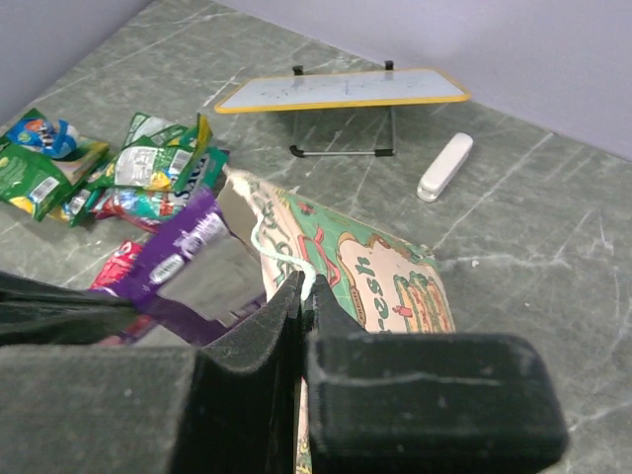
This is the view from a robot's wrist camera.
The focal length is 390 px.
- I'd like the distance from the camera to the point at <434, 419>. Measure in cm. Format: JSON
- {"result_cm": 3.8}
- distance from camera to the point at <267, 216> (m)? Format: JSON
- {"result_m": 0.212}
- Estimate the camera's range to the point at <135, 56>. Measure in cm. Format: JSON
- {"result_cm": 70.1}
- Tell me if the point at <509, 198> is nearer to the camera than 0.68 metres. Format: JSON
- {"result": true}
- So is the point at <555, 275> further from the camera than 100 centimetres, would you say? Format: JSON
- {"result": false}
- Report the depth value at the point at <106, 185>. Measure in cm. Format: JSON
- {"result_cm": 49.9}
